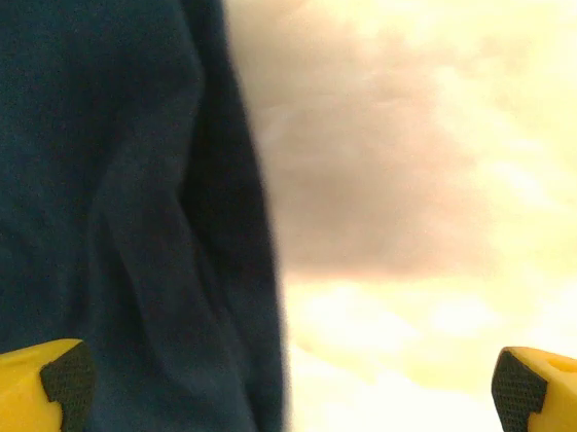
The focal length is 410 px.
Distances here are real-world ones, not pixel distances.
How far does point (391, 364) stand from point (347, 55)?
11.3cm

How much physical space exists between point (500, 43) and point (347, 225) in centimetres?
8.4

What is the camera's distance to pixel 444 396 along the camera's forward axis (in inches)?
5.61

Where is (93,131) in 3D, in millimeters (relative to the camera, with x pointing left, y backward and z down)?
(74, -153, -32)

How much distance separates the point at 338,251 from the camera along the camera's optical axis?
0.147 m

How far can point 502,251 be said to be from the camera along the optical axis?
0.140 meters

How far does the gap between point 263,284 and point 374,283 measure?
4.0 cm

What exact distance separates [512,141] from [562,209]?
0.029 meters

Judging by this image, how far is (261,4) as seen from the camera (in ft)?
0.493

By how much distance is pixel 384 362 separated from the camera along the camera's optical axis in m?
0.145

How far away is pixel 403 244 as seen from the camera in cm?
14.4

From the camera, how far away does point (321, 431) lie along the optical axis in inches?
5.80

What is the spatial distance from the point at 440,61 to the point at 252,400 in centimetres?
14.0

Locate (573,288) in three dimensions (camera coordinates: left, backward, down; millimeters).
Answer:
(-98, -138, 25)

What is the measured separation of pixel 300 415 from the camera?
0.148 meters

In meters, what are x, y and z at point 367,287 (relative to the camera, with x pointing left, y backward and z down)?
(-0.029, -0.146, 0.026)

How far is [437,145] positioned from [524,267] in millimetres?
52

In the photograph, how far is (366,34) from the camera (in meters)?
0.146
